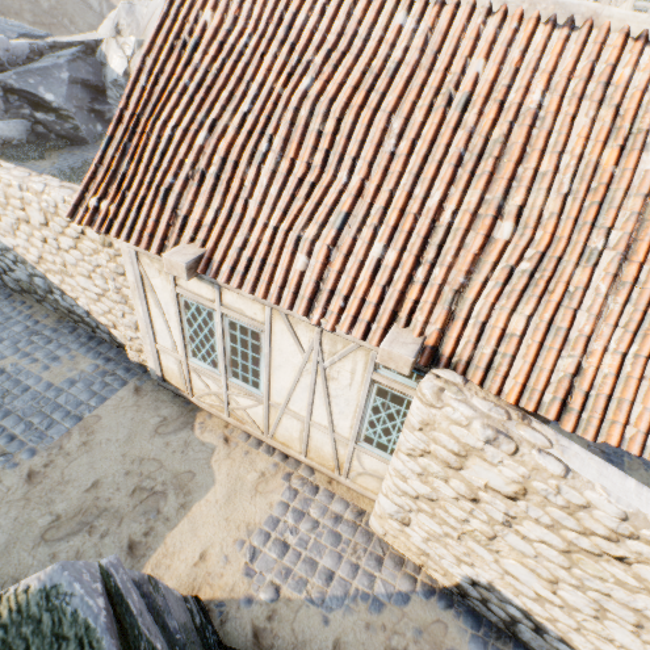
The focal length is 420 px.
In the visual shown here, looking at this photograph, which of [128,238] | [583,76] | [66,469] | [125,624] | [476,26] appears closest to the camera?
[125,624]

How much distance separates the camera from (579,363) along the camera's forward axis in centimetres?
407

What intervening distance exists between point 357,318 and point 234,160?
2703 millimetres

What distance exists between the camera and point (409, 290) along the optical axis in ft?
15.4

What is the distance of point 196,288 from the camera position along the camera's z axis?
5722 mm

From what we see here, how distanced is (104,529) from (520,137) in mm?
7106

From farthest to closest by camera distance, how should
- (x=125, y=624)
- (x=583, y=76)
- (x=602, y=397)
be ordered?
1. (x=583, y=76)
2. (x=602, y=397)
3. (x=125, y=624)

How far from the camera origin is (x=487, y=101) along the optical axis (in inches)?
190

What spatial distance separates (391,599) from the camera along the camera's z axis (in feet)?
17.5

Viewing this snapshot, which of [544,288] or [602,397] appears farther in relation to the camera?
[544,288]

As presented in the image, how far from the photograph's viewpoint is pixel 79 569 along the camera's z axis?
9.94ft

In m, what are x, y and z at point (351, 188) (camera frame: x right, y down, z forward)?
(0.32, -1.63, 5.07)

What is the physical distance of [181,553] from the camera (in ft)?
18.1

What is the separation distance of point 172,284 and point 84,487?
3252 mm

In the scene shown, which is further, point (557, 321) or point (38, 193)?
point (38, 193)

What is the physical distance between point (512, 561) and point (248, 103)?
6.38 m

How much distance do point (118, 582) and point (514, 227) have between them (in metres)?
4.89

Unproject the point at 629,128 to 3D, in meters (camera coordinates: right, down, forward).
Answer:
(3.12, -2.01, 4.35)

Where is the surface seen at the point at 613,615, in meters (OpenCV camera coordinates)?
(2.79, 2.80, 3.97)

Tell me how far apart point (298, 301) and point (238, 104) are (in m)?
2.90

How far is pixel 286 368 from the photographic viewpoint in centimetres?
571

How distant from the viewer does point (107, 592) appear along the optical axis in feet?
10.0

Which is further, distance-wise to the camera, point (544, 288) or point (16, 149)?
point (16, 149)
